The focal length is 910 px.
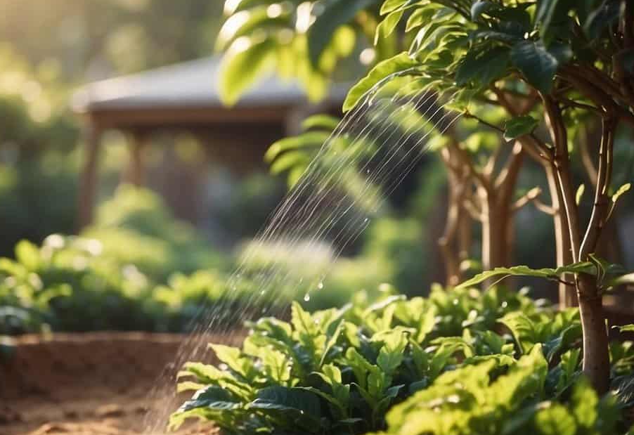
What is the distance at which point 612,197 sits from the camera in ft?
9.21

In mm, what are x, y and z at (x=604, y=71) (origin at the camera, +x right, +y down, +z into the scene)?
(950, -484, 3035)

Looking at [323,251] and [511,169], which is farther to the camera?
[323,251]

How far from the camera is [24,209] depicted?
14.5 metres

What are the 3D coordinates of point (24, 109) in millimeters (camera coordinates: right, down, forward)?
(-4965, -1824, 15279)

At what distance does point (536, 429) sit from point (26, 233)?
13.3 m

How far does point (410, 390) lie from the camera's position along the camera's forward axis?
2916mm

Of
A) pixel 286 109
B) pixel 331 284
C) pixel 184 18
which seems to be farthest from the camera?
pixel 184 18

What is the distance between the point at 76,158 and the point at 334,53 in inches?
535

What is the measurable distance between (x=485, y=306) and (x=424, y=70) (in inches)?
56.1

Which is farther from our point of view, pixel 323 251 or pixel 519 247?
pixel 519 247

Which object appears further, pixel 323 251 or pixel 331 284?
pixel 331 284

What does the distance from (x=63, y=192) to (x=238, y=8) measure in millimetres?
11138

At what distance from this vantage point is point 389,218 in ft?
40.5

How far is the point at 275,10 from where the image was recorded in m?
4.89

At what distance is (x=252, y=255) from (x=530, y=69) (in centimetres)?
190

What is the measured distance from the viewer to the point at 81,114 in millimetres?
12788

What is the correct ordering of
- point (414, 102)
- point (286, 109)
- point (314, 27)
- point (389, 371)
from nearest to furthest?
1. point (389, 371)
2. point (414, 102)
3. point (314, 27)
4. point (286, 109)

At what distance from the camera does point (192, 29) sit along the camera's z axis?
29.9 m

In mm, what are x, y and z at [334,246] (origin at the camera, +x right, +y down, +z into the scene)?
(61, 102, 3205)

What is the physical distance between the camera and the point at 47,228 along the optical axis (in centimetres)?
1469

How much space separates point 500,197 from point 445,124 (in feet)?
1.85

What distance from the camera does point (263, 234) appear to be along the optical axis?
10.5 ft
